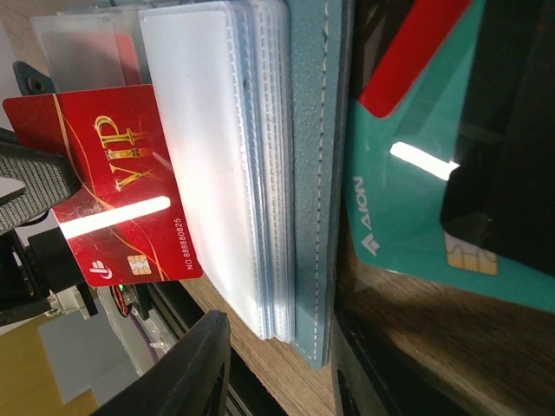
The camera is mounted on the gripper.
The surface at <303, 156>: less than 55 mm from camera? no
From where this photo was taken, how far away is the surface at <244, 203>? Around 86 mm.
Who's closer to the camera, the surface at <458, 266> or the surface at <30, 389>? The surface at <458, 266> is the nearer one.
Distance of the surface at <20, 305> from camera < 120 mm? no
whats closer to the camera the surface at <447, 286> or the surface at <177, 270> Closer: the surface at <447, 286>
Give the 3D distance separating the surface at <177, 270> and the surface at <20, 305>. My estimate is 241 mm.
